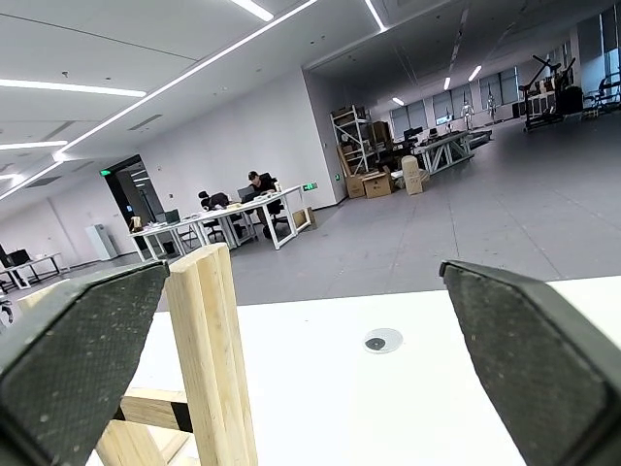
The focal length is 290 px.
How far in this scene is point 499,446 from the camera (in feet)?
0.812

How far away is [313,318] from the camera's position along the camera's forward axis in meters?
0.535

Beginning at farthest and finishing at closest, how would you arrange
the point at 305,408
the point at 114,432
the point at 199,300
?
the point at 305,408
the point at 114,432
the point at 199,300

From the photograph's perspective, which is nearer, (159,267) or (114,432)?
(159,267)

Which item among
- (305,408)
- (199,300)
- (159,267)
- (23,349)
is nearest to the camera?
(23,349)

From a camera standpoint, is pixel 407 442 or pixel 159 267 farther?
pixel 407 442

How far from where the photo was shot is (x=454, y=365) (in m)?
0.342

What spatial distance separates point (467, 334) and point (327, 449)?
0.278 meters

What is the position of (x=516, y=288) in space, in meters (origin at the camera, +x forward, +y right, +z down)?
(0.063, 0.045, 0.008)

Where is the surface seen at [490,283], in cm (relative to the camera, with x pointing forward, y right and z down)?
(6.9, 4.3, 0.7)

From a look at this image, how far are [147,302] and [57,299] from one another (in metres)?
0.023

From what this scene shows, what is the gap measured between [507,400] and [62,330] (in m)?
0.099

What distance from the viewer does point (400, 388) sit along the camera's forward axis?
1.102ft

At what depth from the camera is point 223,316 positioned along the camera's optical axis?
170mm

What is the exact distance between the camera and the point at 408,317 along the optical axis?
45.2 cm

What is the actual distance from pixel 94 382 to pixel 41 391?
11 millimetres

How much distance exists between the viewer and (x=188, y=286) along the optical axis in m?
0.149

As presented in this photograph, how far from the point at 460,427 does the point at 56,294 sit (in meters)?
0.323

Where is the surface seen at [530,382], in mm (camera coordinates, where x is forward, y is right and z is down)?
(60, 46, 26)

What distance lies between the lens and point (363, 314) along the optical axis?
0.499 m

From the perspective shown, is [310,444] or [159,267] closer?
[159,267]

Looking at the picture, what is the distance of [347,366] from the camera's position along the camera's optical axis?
1.294 feet

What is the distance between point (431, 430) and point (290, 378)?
19.0 cm
